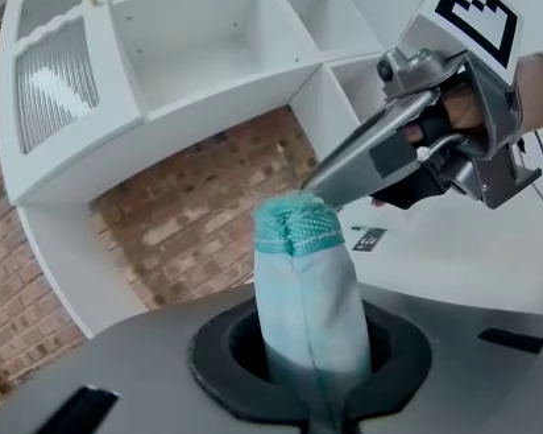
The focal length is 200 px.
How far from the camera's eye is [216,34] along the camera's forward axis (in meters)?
0.485

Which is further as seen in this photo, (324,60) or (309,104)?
(309,104)

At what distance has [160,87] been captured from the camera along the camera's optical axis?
1.589 feet

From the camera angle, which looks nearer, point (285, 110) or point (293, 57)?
point (293, 57)

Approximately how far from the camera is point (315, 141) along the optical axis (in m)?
0.594

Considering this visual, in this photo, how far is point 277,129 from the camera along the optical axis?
26.91 inches

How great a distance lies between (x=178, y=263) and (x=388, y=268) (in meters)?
0.585

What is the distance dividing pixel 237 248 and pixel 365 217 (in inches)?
16.88

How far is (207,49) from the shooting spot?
508mm

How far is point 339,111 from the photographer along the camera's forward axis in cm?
43.2

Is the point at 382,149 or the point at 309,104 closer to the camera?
the point at 382,149

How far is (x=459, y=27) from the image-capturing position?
0.042 metres

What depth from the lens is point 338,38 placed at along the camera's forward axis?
1.677 ft

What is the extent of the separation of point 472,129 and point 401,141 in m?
0.057

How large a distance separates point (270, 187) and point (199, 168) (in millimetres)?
246

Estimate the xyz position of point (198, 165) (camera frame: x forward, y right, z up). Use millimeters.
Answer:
(611, -236, 157)

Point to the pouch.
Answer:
[311, 281]

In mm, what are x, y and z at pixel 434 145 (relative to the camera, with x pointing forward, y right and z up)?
(86, 92, 37)
